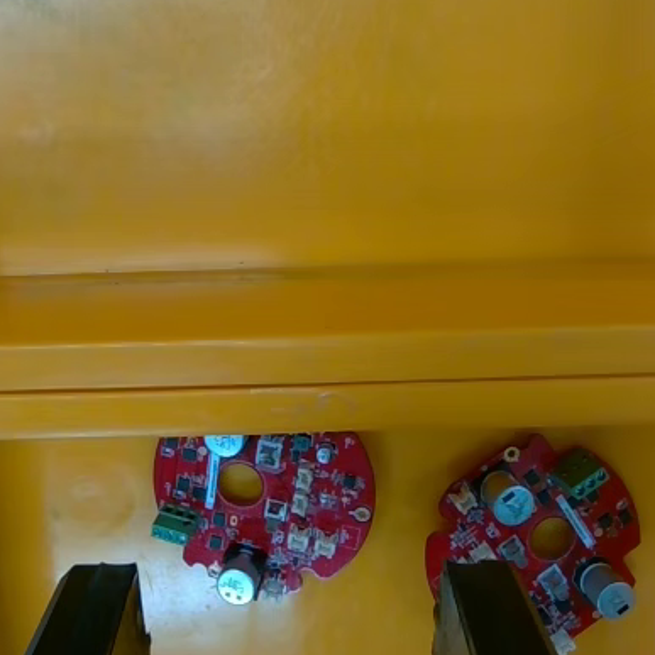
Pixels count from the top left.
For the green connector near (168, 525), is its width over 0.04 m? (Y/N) N
